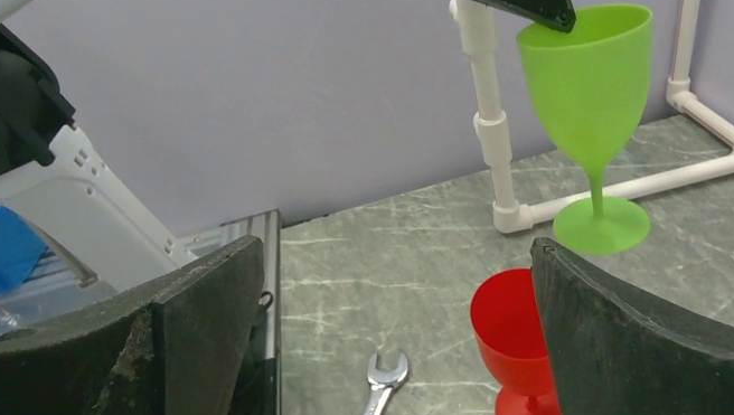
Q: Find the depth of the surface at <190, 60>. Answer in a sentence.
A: That's 25.7 inches.
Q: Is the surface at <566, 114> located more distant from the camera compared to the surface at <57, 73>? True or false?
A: False
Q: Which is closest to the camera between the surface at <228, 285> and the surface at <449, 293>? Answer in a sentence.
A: It's the surface at <228, 285>.
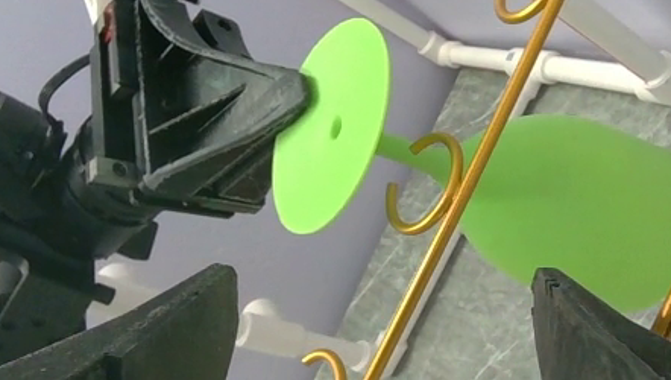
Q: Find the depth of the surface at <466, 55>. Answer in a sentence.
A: That's 31.5 inches.
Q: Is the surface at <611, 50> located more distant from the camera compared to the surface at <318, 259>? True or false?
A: False
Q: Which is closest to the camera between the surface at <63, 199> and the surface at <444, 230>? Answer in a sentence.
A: It's the surface at <444, 230>.
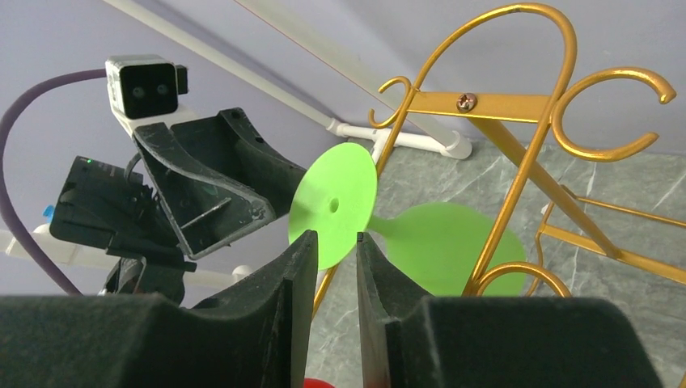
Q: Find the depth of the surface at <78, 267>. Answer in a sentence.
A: That's 25.1 inches.
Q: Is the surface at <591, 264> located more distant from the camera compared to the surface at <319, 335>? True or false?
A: False
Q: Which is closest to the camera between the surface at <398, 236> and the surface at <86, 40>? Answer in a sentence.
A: It's the surface at <398, 236>.
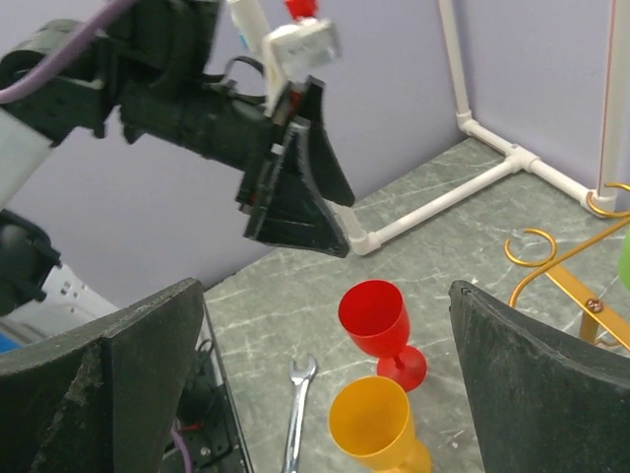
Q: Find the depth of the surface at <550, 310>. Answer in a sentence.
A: That's 23.8 inches.
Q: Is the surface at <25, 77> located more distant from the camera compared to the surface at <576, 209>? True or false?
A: False
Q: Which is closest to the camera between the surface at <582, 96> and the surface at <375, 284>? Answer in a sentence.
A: It's the surface at <375, 284>.
